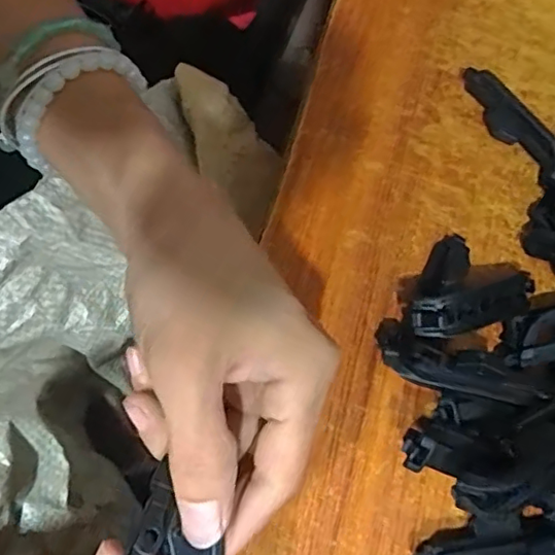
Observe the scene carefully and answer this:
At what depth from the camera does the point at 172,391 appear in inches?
6.87

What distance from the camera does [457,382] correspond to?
0.843 ft

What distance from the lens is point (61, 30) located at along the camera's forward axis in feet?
0.804

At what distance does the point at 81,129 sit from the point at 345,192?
127 millimetres

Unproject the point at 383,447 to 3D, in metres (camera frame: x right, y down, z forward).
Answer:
(0.045, 0.071, 0.256)

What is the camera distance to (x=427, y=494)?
0.824ft

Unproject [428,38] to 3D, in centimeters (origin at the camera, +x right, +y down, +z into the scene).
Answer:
(8.5, -13.4, 33.2)

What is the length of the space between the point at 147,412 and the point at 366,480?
100mm

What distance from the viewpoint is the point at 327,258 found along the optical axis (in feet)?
0.918

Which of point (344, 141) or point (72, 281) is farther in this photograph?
point (72, 281)

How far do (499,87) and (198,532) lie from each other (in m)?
0.255

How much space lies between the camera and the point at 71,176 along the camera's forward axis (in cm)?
23.6

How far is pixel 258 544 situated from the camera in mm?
237

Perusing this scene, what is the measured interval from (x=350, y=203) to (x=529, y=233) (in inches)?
3.56

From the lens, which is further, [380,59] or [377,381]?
[380,59]

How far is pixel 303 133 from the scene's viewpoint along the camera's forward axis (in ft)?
0.985

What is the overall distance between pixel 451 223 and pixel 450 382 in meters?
0.082

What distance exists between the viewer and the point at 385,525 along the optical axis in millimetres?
246

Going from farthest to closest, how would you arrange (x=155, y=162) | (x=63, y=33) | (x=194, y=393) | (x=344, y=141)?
(x=344, y=141), (x=63, y=33), (x=155, y=162), (x=194, y=393)

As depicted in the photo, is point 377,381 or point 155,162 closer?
point 155,162

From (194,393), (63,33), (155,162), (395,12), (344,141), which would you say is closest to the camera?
(194,393)

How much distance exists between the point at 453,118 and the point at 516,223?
65 mm

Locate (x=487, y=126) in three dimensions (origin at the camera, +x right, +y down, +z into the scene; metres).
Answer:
(0.112, -0.081, 0.316)
